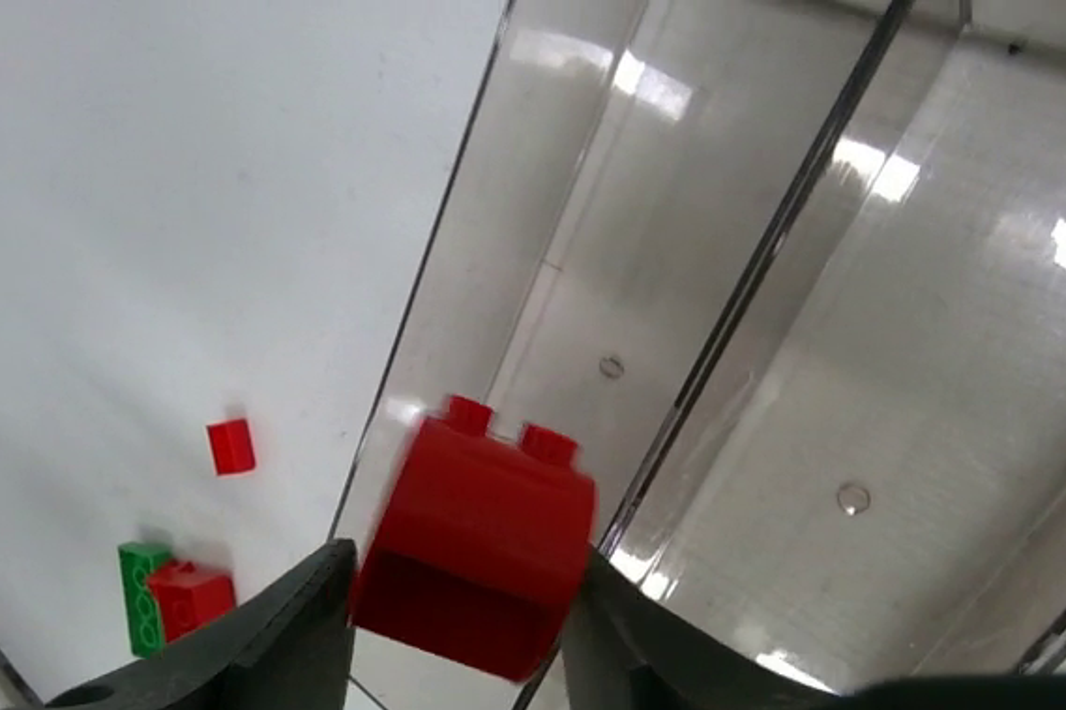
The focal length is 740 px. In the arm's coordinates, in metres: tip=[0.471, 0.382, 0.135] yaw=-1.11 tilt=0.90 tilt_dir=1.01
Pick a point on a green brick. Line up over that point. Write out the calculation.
Green brick: at (139, 561)
Going straight down, the gripper lands at: (638, 479)
Error right in the picture: about -0.272 m
Error up in the picture: about -0.066 m
Picture right, in the arm's axes = (cos(yaw), sin(yaw)) = (cos(-1.11), sin(-1.11)) = (0.445, -0.896)
Picture up, in the arm's axes = (-sin(yaw), cos(yaw)) = (0.896, 0.445)
Move = error right * picture right + error up * picture up = -0.272 * (0.445, -0.896) + (-0.066) * (0.896, 0.445) = (-0.180, 0.214) m
Target = tip + move = (0.471, 0.382) + (-0.180, 0.214) = (0.291, 0.596) m
Length of the move = sqrt((-0.180)^2 + 0.214^2) = 0.280 m
Already lined up (within 0.02 m)? 0.280 >= 0.02, so no
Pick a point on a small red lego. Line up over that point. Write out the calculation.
Small red lego: at (231, 444)
Going straight down, the gripper lands at: (638, 479)
Error right in the picture: about -0.189 m
Error up in the picture: about 0.000 m
Picture right, in the arm's axes = (cos(yaw), sin(yaw)) = (cos(-1.11), sin(-1.11)) = (0.445, -0.896)
Picture up, in the arm's axes = (-sin(yaw), cos(yaw)) = (0.896, 0.445)
Move = error right * picture right + error up * picture up = -0.189 * (0.445, -0.896) + 0.000 * (0.896, 0.445) = (-0.084, 0.169) m
Target = tip + move = (0.471, 0.382) + (-0.084, 0.169) = (0.387, 0.551) m
Length of the move = sqrt((-0.084)^2 + 0.169^2) = 0.189 m
Already lined up (within 0.02 m)? 0.189 >= 0.02, so no
